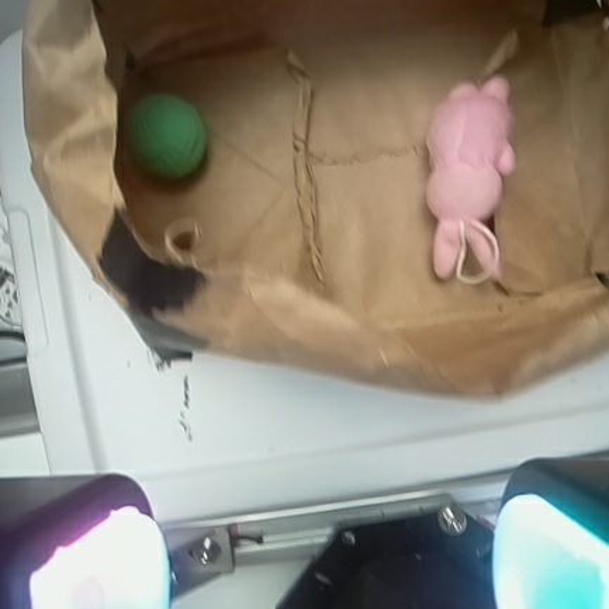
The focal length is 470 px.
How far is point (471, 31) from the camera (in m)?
0.251
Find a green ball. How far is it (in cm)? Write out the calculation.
Position in the image: (168, 134)
Endpoints: (165, 94), (165, 179)
Apparent size = 179 - 94 = 85 px
Actual size ≈ 4.4 cm
Distance = focal length × actual size / apparent size = 470 × 4.4 / 85 = 24.3 cm
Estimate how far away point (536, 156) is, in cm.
26.6
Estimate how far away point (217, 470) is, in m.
0.259
